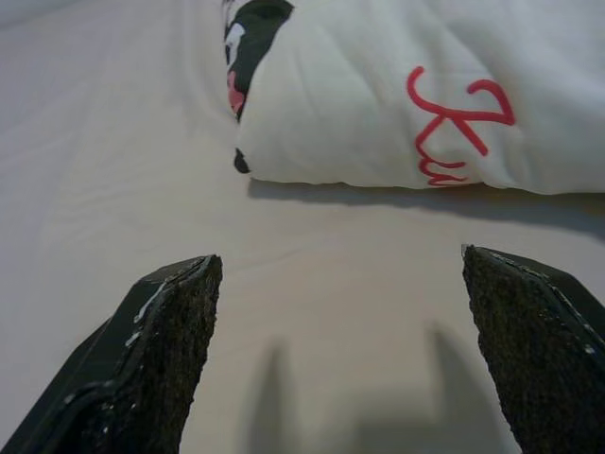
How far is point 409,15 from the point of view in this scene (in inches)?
6.58

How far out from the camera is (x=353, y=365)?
0.568 ft

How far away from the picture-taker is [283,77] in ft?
0.672

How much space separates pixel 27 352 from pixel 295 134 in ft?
0.670

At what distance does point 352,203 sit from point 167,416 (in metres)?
0.169

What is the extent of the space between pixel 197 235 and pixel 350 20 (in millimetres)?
152

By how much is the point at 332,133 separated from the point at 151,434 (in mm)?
161

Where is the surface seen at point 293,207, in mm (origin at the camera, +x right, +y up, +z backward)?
(-7, 12, -236)

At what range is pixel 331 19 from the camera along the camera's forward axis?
0.635ft

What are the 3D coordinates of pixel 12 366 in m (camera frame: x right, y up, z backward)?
(-0.172, -0.082, -0.224)

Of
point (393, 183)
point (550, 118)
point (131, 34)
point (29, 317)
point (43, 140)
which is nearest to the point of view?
point (550, 118)

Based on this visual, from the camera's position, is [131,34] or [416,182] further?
[131,34]

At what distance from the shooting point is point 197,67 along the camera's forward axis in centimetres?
39.0

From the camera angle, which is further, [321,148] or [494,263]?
[321,148]

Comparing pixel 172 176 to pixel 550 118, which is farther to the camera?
pixel 172 176

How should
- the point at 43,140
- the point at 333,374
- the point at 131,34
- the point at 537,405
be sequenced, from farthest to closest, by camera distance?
the point at 131,34 → the point at 43,140 → the point at 333,374 → the point at 537,405

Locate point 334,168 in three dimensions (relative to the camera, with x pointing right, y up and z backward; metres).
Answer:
(0.016, 0.031, -0.209)

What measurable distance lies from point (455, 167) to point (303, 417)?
13.0 cm

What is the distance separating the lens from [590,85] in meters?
0.131

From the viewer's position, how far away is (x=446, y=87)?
15.9cm

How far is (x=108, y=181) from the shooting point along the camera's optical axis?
0.309m

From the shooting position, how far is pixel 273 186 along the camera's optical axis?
0.251 m

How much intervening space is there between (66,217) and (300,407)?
0.238 m
